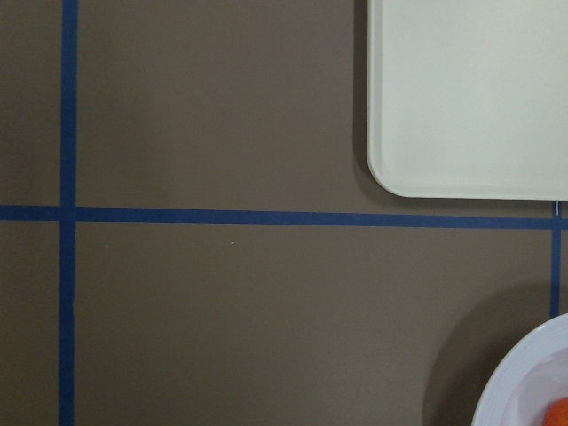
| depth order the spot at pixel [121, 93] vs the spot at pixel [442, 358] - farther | the spot at pixel [442, 358] |
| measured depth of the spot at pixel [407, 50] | 0.328 meters |
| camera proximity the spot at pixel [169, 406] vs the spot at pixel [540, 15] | the spot at pixel [169, 406] |
